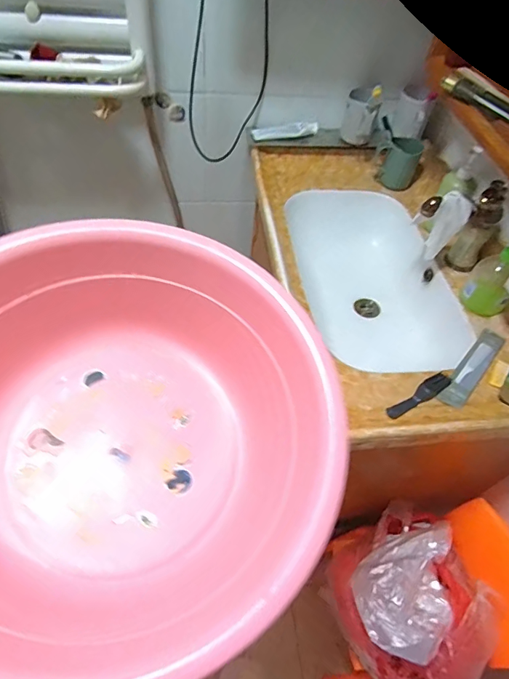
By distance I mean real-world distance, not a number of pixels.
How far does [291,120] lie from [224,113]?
0.17 m

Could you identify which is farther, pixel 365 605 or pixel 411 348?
pixel 411 348

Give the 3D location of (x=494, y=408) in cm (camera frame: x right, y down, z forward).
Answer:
(40.6, 11.7, 73.5)

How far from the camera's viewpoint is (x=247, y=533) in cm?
47.2

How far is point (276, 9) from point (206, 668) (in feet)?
3.55

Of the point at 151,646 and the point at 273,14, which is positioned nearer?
the point at 151,646

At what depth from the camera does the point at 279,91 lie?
1056 millimetres

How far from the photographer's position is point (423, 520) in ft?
3.32

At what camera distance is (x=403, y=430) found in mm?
654

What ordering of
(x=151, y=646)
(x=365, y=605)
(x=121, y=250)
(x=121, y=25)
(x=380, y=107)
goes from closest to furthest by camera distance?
(x=151, y=646) → (x=121, y=250) → (x=365, y=605) → (x=121, y=25) → (x=380, y=107)

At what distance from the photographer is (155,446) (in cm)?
60.4

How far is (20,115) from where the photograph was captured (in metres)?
1.25

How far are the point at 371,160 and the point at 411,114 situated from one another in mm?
141

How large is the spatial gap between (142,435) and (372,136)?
1.00 metres

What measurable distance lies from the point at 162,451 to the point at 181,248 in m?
0.28

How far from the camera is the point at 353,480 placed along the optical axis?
1.09m

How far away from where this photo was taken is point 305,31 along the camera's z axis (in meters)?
0.93

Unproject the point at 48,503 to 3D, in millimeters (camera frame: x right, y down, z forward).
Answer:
(-254, 202, 535)

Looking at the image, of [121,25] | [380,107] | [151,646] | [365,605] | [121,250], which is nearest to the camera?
[151,646]

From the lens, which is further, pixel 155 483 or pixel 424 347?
pixel 424 347

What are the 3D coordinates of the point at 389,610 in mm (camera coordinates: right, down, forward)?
(240, 482, 771)

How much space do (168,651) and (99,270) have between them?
0.42m

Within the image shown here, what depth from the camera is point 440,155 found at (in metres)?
1.12
